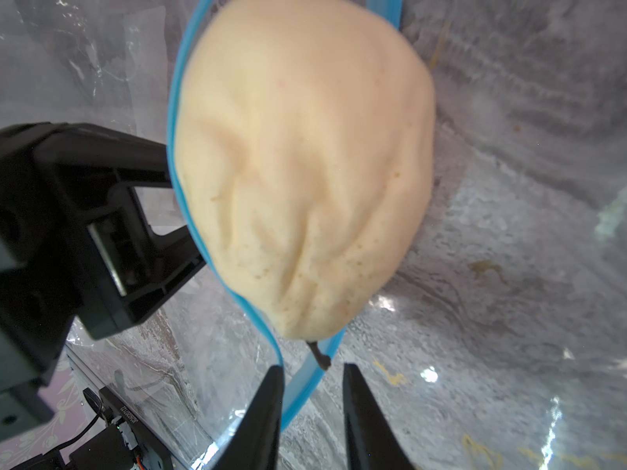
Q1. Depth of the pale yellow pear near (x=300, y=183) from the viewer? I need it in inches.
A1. Approx. 2.2in

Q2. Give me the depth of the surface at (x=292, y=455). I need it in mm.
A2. Approx. 182mm

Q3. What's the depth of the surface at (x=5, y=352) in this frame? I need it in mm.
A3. Approx. 70mm

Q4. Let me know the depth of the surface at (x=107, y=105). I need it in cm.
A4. Approx. 21.1cm

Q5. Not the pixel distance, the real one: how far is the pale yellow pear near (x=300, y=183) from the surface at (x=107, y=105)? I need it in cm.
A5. Approx. 24.4cm

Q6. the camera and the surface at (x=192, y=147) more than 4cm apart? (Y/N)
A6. Y

